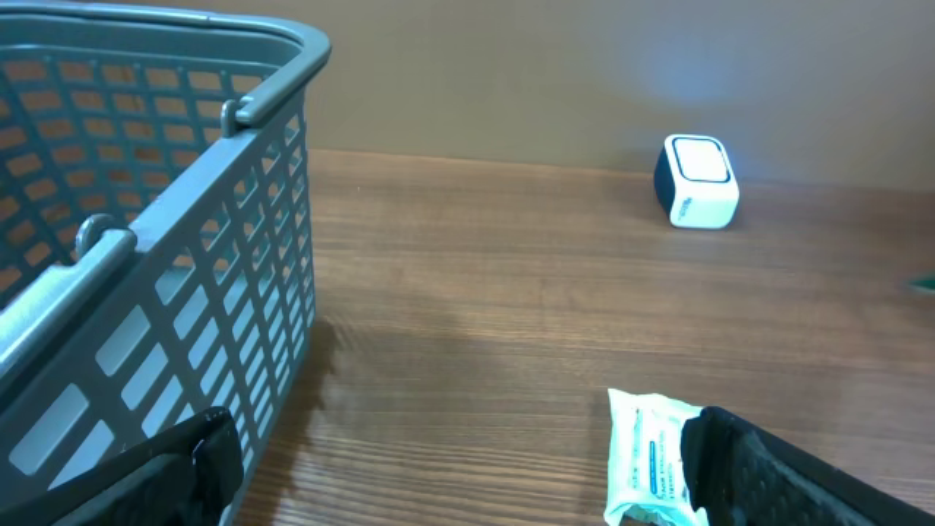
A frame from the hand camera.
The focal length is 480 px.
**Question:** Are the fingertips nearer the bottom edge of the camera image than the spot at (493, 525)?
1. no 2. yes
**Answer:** 1. no

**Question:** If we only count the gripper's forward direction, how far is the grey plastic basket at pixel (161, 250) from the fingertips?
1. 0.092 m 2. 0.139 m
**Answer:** 1. 0.092 m

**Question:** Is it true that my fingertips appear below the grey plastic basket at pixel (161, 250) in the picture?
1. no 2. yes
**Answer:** 2. yes

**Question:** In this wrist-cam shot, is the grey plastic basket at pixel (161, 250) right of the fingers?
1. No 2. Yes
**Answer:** 1. No

